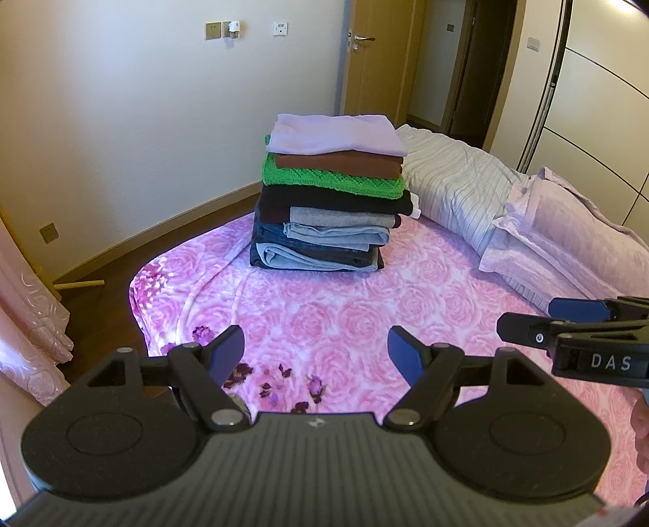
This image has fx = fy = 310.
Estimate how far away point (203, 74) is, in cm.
120.7
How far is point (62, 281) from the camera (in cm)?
120.0
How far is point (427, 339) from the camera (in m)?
0.639
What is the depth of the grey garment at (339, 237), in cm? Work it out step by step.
True size ≈ 21.9 cm
Endpoints: (286, 235), (388, 239)
Apparent size = √((388 − 286)² + (239 − 235)²) = 102 px
Depth = focal length × true size / apparent size = 310 × 21.9 / 102 = 66.6 cm
